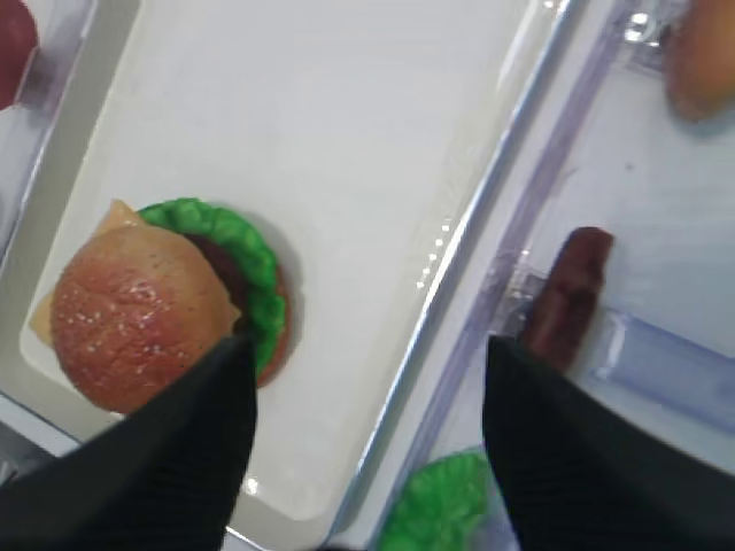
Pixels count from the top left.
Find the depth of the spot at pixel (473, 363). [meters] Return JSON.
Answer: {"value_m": 0.300}
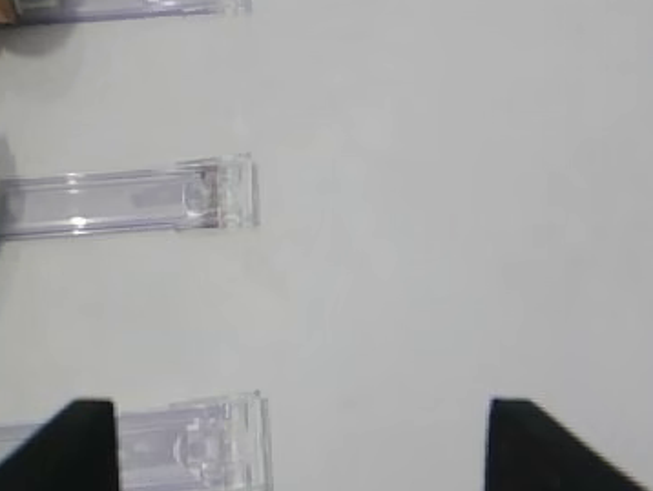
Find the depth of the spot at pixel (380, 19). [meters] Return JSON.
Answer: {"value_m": 0.485}
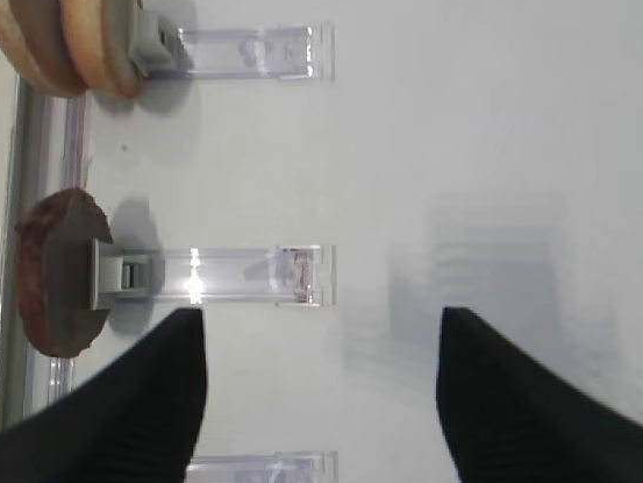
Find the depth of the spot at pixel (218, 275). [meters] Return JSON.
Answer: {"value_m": 0.364}
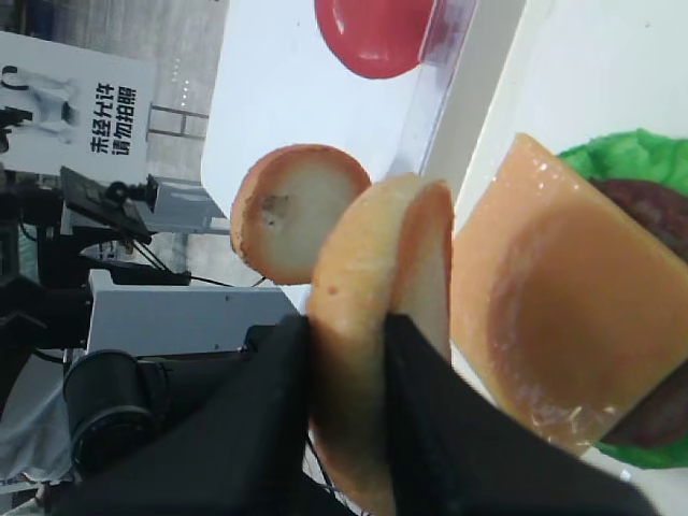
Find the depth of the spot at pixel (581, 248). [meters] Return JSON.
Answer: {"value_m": 0.172}
